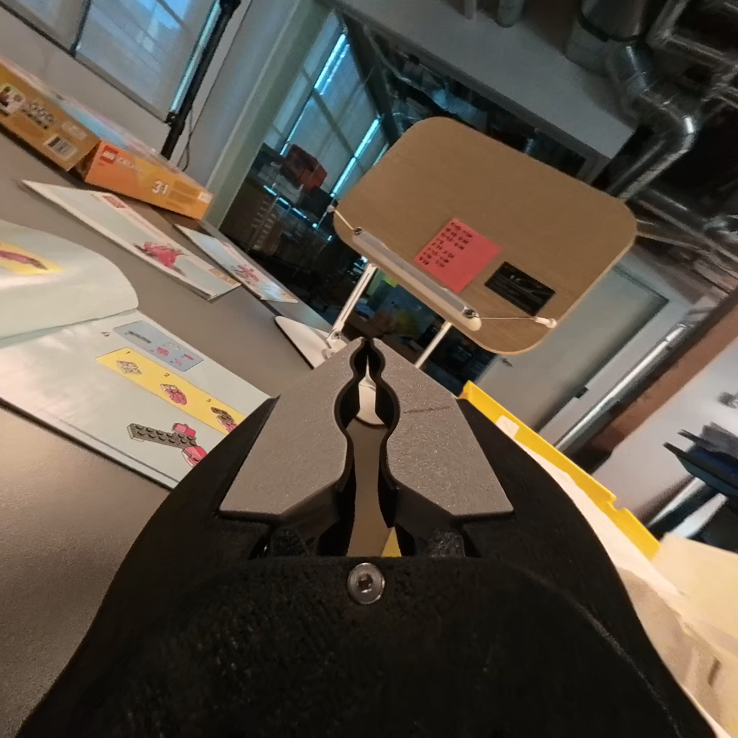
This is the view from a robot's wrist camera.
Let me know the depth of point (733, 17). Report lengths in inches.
The depth is 65.8 inches.

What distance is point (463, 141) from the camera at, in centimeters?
Somewhere near 43.5 centimeters.

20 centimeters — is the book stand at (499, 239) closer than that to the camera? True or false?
False.

